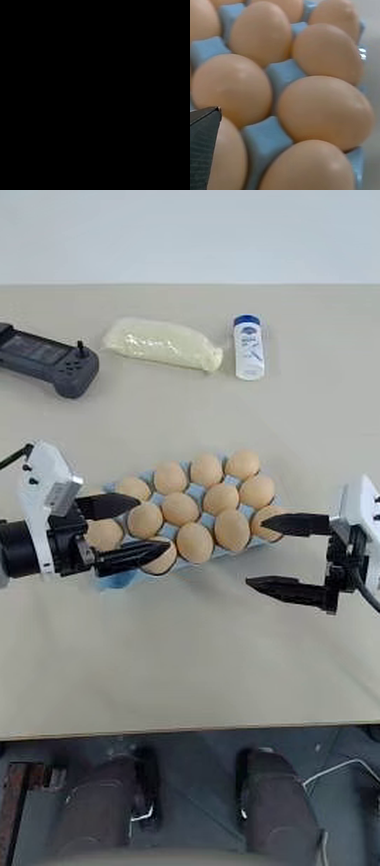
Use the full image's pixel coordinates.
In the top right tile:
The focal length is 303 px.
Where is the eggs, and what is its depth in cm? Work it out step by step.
Location: (323, 112)
Opposite edges: (277, 102), (374, 121)
Span in the image = √((374 − 277)² + (121 − 102)²) = 99 px
True span ≈ 5.0 cm
Distance from the camera = focal length × true span ÷ span in the image = 303 × 5.0 ÷ 99 = 15.3 cm
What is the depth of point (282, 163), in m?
0.126
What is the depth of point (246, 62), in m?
0.153
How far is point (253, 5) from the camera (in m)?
0.187
